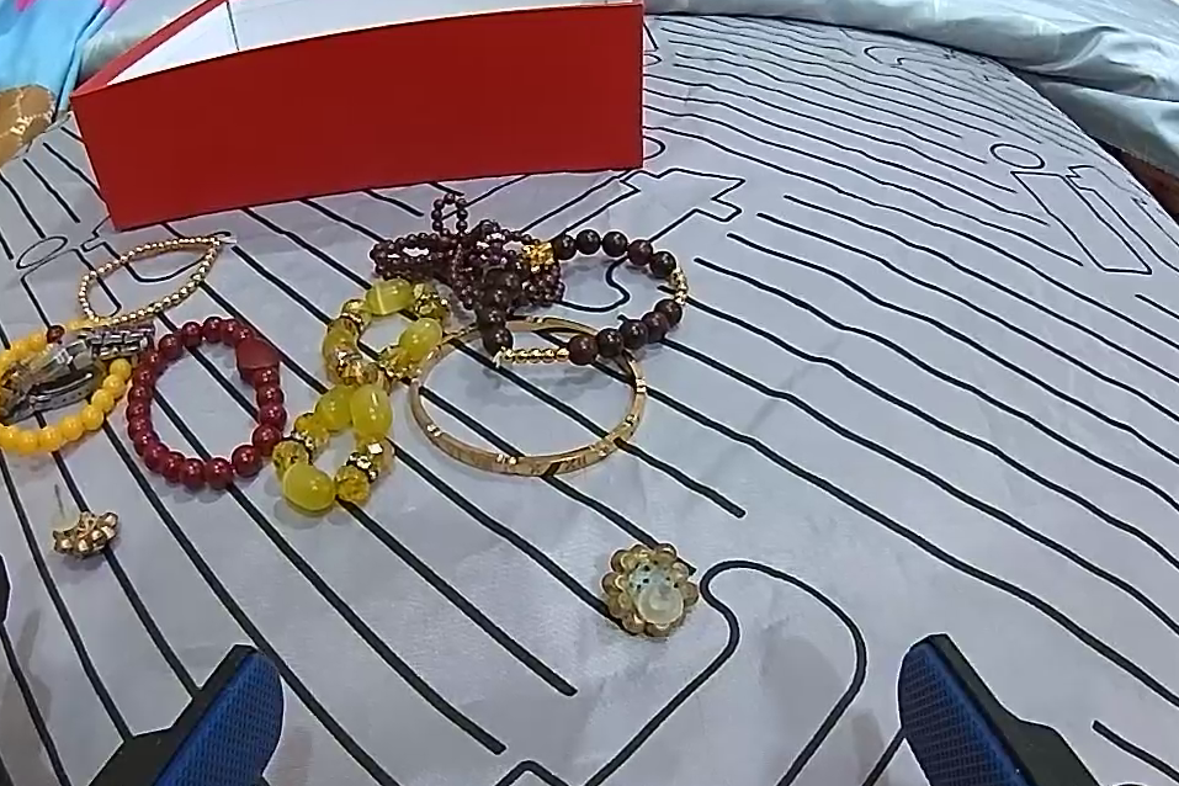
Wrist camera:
[request] Would a 0.03 meters slot accommodate the flower brooch at pixel (648, 588) widthwise? True or false?
[reply] true
[request] What's the range from the camera to the red box at pixel (469, 59) in meters? Leave out the unit.
[reply] 0.239
[request] distance from camera to the flower brooch at pixel (648, 588) in meters? Leave out the unit.
[reply] 0.146
